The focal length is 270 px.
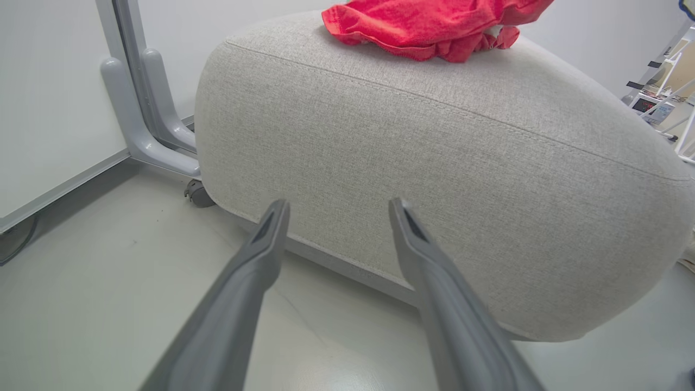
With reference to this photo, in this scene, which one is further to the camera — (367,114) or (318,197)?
(318,197)

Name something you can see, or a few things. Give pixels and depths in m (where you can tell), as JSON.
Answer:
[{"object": "grey frame post", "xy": [136, 109], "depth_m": 0.492}, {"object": "floor", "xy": [109, 304], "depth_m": 0.364}, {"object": "castor", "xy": [198, 193]}]

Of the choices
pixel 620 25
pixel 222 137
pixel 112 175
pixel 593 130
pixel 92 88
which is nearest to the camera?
pixel 593 130

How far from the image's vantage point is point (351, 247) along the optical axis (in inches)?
13.06

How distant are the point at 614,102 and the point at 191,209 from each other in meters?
0.659

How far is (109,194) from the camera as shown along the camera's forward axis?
0.509 m

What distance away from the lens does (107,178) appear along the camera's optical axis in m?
0.537

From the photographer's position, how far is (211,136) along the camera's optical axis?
32.2cm

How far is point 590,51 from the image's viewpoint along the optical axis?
1.050m

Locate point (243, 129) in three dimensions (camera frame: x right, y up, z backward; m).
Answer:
(-0.117, 0.065, -0.294)

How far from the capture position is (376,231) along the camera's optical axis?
301 millimetres

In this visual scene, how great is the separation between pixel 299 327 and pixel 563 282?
0.335 metres

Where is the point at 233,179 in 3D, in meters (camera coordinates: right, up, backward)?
(-0.148, 0.011, -0.341)

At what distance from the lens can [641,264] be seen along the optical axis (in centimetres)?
22.6

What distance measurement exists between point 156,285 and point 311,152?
341 mm

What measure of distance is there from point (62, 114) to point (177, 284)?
12.41 inches

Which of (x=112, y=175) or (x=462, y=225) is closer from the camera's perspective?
(x=462, y=225)

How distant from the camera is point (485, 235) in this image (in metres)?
0.256
